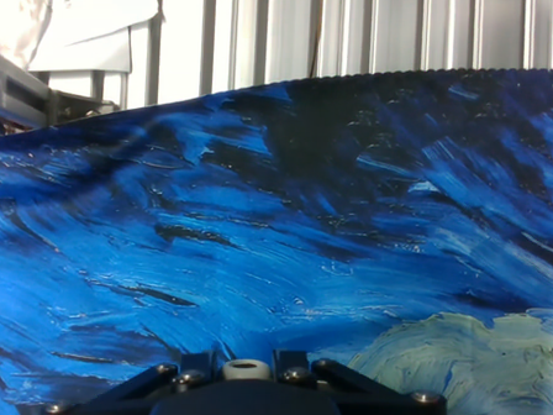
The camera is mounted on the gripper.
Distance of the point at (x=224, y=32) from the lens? 0.412 m.
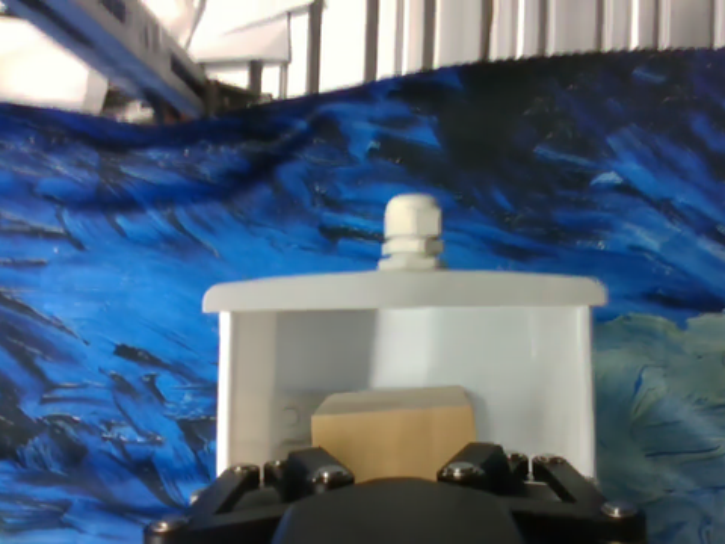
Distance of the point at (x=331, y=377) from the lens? 0.356 m.
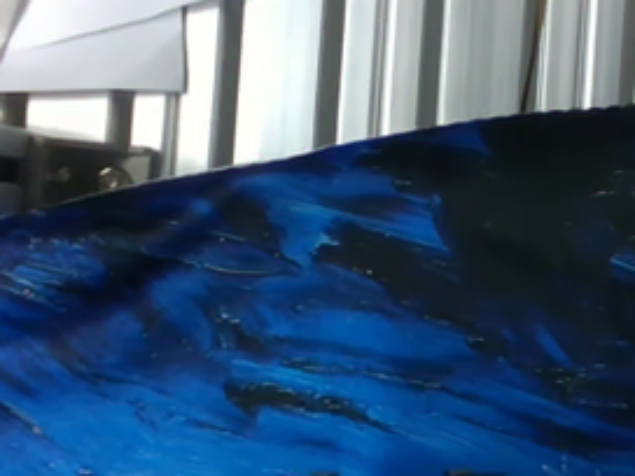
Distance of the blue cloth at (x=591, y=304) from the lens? 0.405 m.
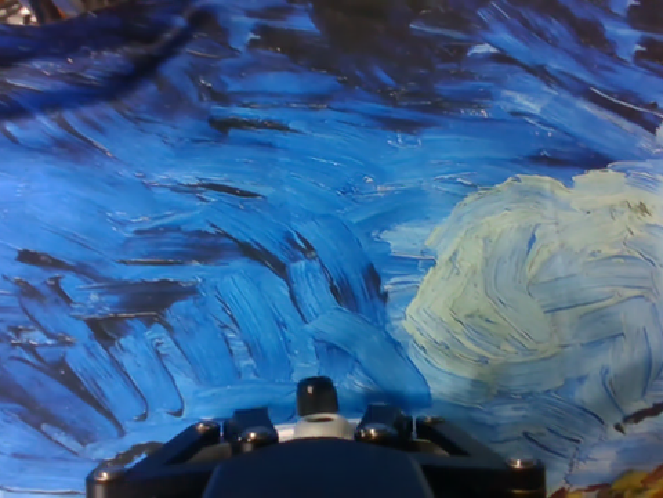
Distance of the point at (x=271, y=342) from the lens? 0.423 m.
